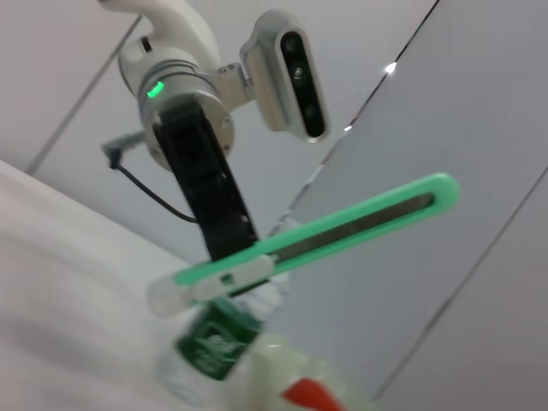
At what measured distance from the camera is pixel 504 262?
0.613 m

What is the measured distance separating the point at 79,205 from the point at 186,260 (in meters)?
0.214

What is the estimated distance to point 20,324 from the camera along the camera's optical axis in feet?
1.262

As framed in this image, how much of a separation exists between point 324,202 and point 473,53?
33.7 cm

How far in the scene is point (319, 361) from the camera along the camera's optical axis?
63.5 cm

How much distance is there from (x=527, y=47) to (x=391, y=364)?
0.487 meters

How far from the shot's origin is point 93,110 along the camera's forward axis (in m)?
0.800

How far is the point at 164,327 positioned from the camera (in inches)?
22.51

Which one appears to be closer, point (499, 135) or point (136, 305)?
point (136, 305)

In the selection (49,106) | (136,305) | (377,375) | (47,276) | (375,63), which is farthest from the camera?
(375,63)

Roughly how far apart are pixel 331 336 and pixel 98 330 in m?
0.373

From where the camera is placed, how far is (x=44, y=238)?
0.572 metres

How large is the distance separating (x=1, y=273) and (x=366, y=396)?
0.443m

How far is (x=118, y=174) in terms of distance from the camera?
0.841 meters

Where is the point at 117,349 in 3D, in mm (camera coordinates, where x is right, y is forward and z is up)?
(-140, 452, -123)

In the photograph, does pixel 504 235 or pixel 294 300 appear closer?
pixel 504 235

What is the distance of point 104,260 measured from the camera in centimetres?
63.6

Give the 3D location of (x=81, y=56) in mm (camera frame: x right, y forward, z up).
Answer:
(-291, 771, 223)

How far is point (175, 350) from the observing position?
0.454m

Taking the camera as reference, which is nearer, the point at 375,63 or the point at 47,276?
the point at 47,276

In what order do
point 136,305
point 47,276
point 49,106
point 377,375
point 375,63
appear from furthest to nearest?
point 375,63 > point 49,106 > point 377,375 > point 136,305 > point 47,276

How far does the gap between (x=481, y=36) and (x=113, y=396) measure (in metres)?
0.751

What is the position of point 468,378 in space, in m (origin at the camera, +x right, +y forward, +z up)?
(0.208, 0.575, -0.188)
